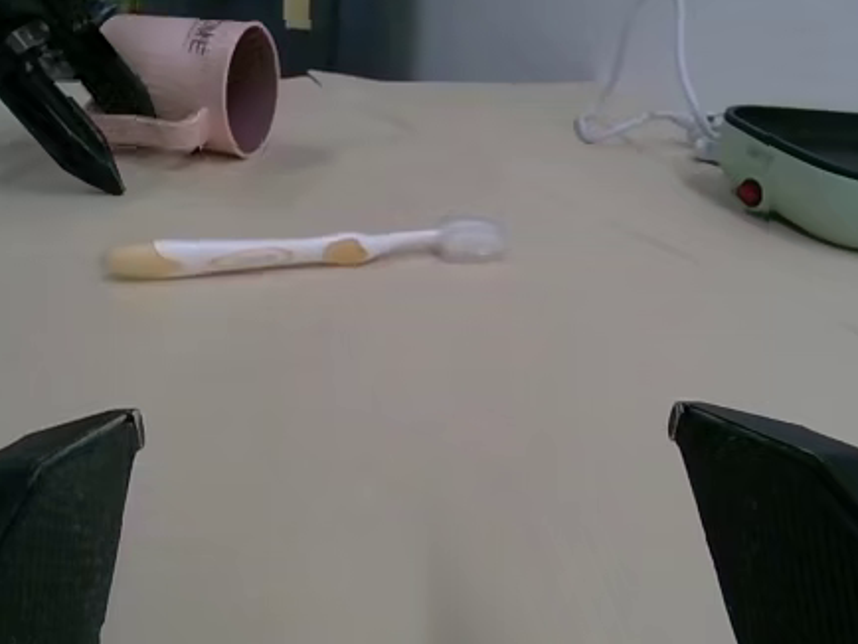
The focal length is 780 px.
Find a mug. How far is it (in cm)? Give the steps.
Pixel: (194, 85)
Endpoints: (179, 153), (189, 19)
Span in pixels = sqrt((189 - 179)**2 + (153 - 19)**2) = 134 px
Real span ~ 8.0 cm
Depth = focal length * real span / span in pixels = 780 * 8.0 / 134 = 46.6 cm
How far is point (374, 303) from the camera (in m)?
0.32
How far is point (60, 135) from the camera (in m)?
0.38
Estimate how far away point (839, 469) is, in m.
0.07
